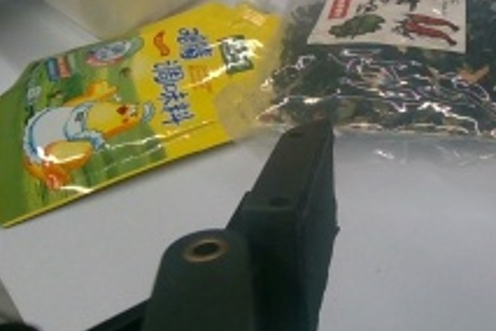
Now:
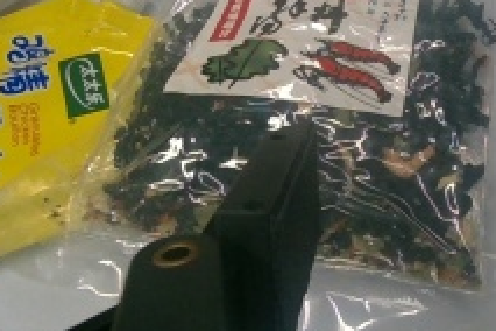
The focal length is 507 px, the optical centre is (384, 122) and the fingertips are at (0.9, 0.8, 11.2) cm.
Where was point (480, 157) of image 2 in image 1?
out of view
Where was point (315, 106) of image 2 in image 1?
[408, 47]
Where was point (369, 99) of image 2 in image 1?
[442, 43]
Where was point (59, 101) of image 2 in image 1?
[220, 64]
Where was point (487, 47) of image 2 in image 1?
out of view
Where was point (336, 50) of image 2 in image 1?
[417, 19]
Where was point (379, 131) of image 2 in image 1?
[452, 60]
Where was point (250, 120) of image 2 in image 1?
[368, 56]
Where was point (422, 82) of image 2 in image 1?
[475, 36]
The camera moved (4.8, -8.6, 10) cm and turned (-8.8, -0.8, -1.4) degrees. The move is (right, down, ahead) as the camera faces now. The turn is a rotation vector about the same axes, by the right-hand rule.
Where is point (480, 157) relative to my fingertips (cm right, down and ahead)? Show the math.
Same point in image 1: out of view, so can't triangulate
Depth ~ 19.3 cm
Right of the camera = (x - centre x) * depth / focal length = (480 - 384) * 19.3 / 507 = 3.7 cm
Down from the camera = (y - centre y) * depth / focal length = (157 - 122) * 19.3 / 507 = 1.3 cm
From the fingertips = (right, down, depth) - fingertips = (3.7, 1.3, 19.3) - (0.9, 0.8, 11.2) = (2.8, 0.5, 8.1) cm
Between the fingers? no
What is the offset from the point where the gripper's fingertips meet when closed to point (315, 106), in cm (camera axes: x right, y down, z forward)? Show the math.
Same point in image 1: (408, 47)
Lens distortion: small
With the camera's turn undone = (408, 47) rotated by (8.8, 0.8, 1.4) degrees = (419, -34)
Shift in y = -34 - 106 = -140 px
Pixels from centre = -34 - 122 = -156 px
Depth = (focal length * move down - pixels from centre * move ahead) / shift = (507 * (-8.6) - (-156) * 10) / (-140) = (-4360.2 - (-1560)) / (-140) = -2800.2 / (-140) = 20.0 cm
Right of the camera = (x - centre x) * depth / focal length = (315 - 384) * 20.0 / 507 = -2.7 cm
Down from the camera = (y - centre y) * depth / focal length = (106 - 122) * 20.0 / 507 = -0.6 cm
From the fingertips = (right, down, depth) - fingertips = (-2.7, -0.6, 20.0) - (0.9, 0.8, 11.2) = (-3.6, -1.4, 8.8) cm
Between the fingers? no
